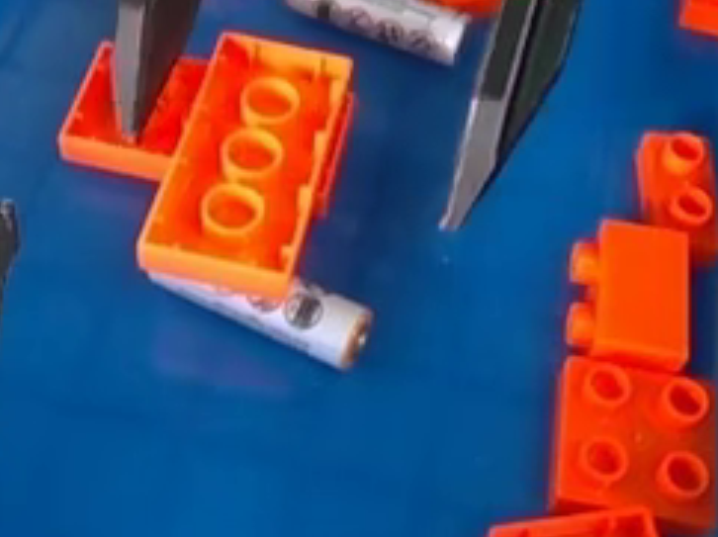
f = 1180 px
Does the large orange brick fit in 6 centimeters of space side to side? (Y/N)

Y

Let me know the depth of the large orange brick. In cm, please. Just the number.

24.1

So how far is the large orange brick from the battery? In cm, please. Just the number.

3.3

